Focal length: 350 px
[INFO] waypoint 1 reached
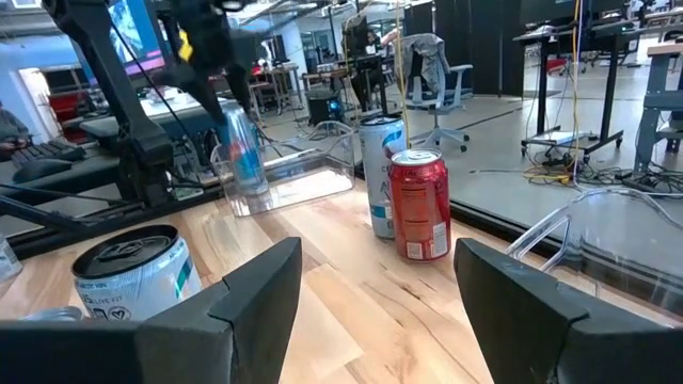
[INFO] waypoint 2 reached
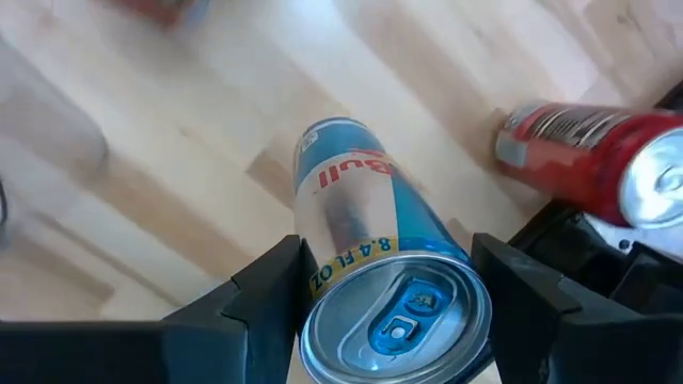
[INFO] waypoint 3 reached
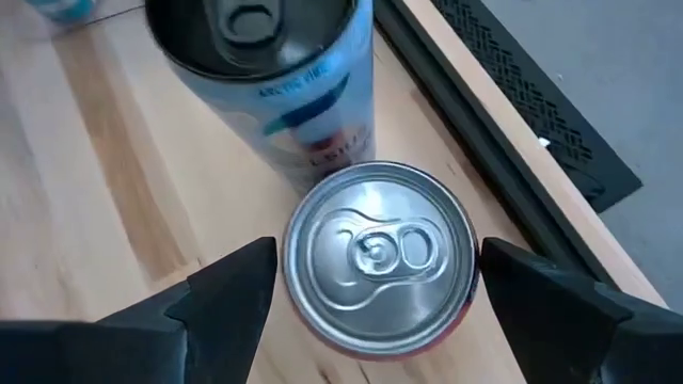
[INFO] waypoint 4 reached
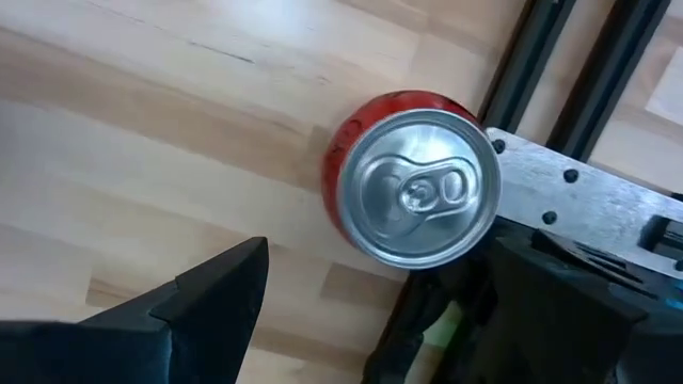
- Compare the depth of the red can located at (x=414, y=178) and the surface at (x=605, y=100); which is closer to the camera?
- The red can located at (x=414, y=178), it seems.
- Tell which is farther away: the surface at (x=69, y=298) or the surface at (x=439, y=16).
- The surface at (x=69, y=298), I'd say.
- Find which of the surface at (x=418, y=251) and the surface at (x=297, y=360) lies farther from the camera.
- It would be the surface at (x=297, y=360).
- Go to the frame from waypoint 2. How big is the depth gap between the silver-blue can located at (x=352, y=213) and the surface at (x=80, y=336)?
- Around 59 millimetres deeper.
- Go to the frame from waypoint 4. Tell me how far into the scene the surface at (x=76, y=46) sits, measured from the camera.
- 206 millimetres from the camera.
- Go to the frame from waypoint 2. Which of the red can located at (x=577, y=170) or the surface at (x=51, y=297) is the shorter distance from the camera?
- the red can located at (x=577, y=170)
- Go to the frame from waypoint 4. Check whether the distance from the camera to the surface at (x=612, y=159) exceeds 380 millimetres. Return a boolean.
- false
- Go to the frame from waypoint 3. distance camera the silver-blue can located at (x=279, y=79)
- Maybe 78 millimetres.
